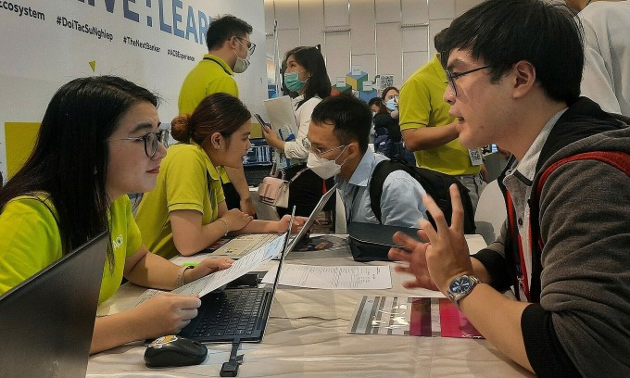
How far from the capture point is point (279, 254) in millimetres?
1257

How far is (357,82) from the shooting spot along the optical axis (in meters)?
9.99

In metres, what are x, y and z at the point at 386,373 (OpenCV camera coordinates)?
(0.12, 0.32, 0.99)

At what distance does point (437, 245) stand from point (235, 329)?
458 mm

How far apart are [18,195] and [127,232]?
1.72 ft

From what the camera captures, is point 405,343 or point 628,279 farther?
point 405,343

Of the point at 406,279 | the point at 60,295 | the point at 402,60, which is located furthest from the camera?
the point at 402,60

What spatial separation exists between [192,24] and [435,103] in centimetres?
187

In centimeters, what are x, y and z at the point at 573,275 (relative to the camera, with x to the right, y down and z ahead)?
(39, 13, 85)

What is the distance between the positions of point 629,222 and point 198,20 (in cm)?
359

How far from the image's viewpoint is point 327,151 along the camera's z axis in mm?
2492

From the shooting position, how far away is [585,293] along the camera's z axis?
0.84 meters

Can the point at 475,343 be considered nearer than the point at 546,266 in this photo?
No

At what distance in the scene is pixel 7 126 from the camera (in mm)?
1949

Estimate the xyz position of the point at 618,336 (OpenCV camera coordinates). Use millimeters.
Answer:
(436, 212, 819)

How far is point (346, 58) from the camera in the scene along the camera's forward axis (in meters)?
10.3

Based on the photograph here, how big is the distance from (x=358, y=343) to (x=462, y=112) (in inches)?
20.2

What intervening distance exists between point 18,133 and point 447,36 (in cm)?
156

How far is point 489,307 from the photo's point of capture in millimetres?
1012

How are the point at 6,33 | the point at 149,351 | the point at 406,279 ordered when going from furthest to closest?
the point at 6,33, the point at 406,279, the point at 149,351

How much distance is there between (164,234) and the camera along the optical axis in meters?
2.23

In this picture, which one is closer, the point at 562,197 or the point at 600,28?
the point at 562,197

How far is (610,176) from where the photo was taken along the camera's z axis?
858mm
